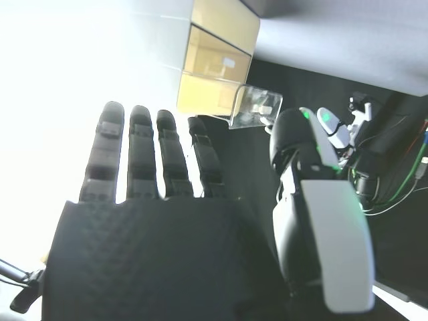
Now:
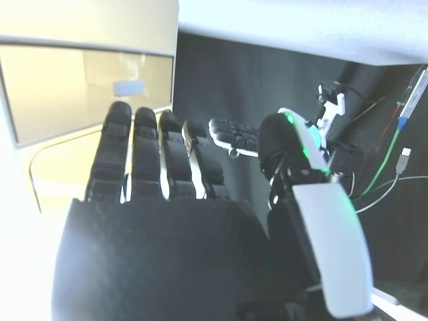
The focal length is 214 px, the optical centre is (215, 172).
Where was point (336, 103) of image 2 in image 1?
[364, 111]
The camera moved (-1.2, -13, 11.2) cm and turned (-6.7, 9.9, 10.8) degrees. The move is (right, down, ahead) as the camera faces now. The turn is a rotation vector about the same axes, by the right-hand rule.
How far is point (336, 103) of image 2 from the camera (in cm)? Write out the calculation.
Same point in image 1: (364, 111)
Lens distortion: too large to triangulate
Depth by eye ~ 43.6 cm
